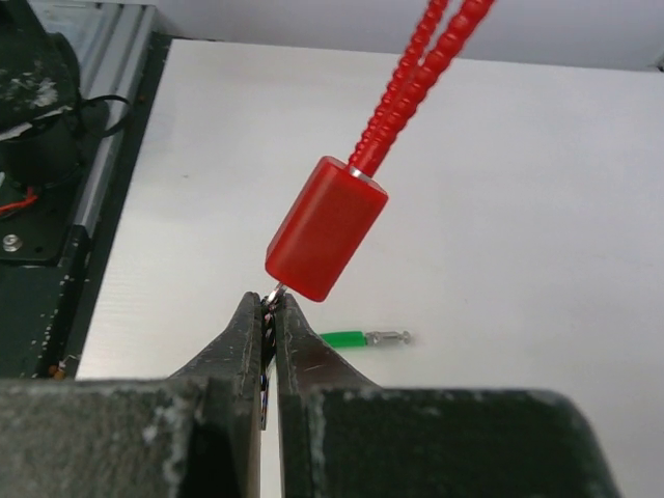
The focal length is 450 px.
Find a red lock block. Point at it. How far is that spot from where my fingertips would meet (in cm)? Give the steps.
Where the fingertips would meet: pixel (268, 303), depth ≈ 14.9 cm
Red lock block: pixel (341, 201), depth ≈ 10.5 cm
Forward = object depth - fingertip depth = 10.5 - 14.9 = -4.4 cm
Right of the fingertips ≈ 1.8 cm
Down from the fingertips ≈ -2.9 cm
Total distance = √(forward² + right² + down²) = √((-4.4)² + 1.8² + (-2.9)²) = 5.6 cm
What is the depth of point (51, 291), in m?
0.341
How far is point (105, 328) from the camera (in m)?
0.329
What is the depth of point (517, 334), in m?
0.341
